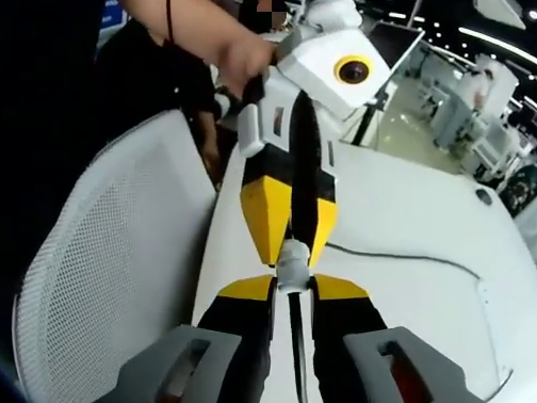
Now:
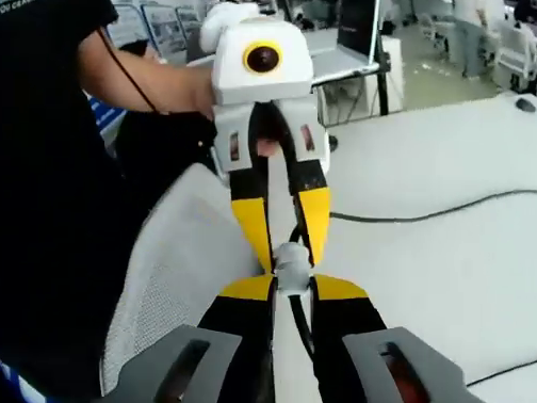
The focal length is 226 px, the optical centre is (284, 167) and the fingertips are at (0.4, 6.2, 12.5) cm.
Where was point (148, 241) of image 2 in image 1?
[101, 171]
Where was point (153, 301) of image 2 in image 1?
[85, 237]
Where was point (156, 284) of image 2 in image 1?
[92, 220]
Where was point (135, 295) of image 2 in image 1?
[69, 227]
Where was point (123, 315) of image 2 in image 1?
[51, 246]
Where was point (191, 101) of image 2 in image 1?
[218, 51]
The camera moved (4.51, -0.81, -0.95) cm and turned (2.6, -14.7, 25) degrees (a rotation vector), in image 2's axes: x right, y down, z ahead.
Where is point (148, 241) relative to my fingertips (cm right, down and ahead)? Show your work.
Same point in image 1: (101, 171)
Lens distortion: too large to triangulate
Depth by eye ≈ 22.9 cm
Right of the camera ≈ -16.6 cm
Down from the camera ≈ 9.1 cm
Offset = (right, down, depth) - fingertips = (-16.6, 9.1, 22.9) - (0.4, 6.2, 12.5) = (-17.0, 2.9, 10.4) cm
Between the fingers? no
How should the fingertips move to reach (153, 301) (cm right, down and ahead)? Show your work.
Same point in image 1: (85, 237)
Lens distortion: too large to triangulate
Depth by eye ≈ 19.5 cm
Right of the camera ≈ -15.1 cm
Down from the camera ≈ 15.5 cm
Offset = (right, down, depth) - fingertips = (-15.1, 15.5, 19.5) - (0.4, 6.2, 12.5) = (-15.5, 9.3, 7.0) cm
Between the fingers? no
